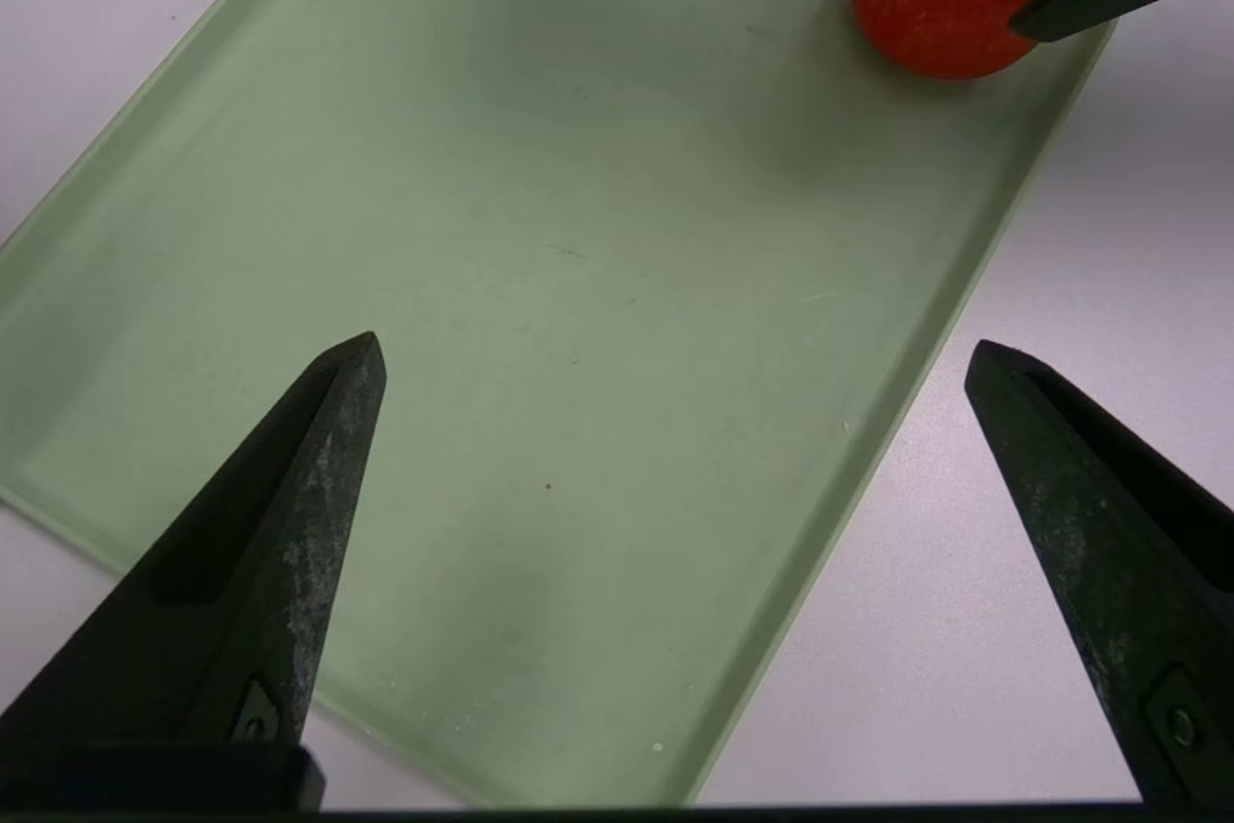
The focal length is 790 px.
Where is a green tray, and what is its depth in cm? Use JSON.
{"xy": [574, 164], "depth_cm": 27.4}
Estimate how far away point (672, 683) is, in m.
0.247
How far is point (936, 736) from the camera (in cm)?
25.3
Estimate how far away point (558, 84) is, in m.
0.279
